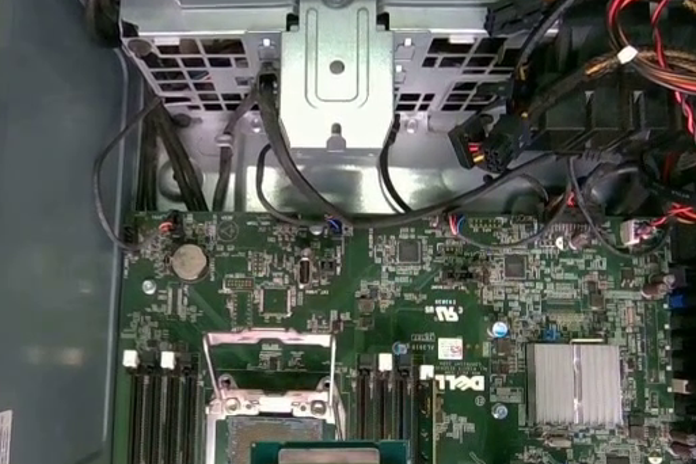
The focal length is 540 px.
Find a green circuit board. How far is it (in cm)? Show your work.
Position in the image: (436, 318)
Edges: (117, 388), (669, 388)
Size in pixels = 669 - 117 = 552 px
Physical size ≈ 30.0 cm
Depth = focal length × physical size / size in pixels = 540 × 30.0 / 552 = 29.3 cm
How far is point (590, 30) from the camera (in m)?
0.223
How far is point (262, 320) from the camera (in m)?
0.301
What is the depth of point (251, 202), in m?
0.322
